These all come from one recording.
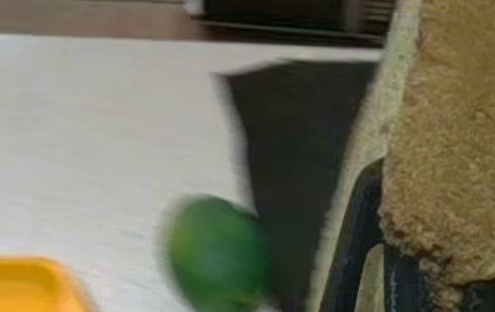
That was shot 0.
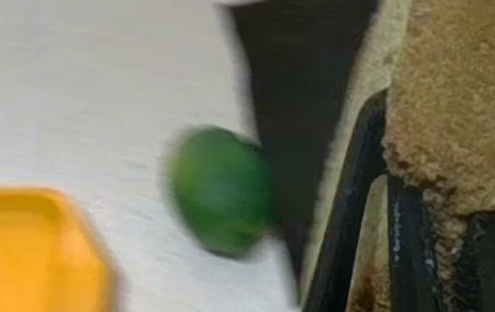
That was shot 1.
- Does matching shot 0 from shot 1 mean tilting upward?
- yes
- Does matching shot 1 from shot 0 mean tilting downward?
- yes
